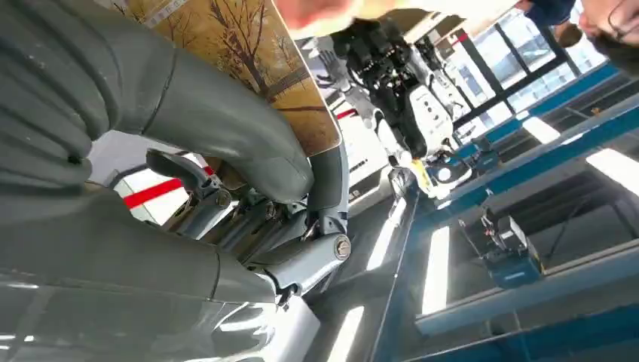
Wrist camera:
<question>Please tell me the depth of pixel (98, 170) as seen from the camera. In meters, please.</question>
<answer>2.75 m</answer>
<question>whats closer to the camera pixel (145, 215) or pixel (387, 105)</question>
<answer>Pixel (387, 105)</answer>
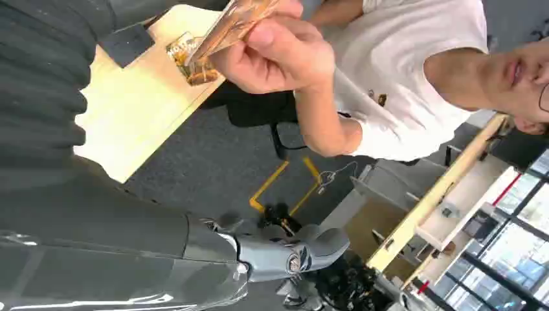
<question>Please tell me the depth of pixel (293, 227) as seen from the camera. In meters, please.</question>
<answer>2.16 m</answer>
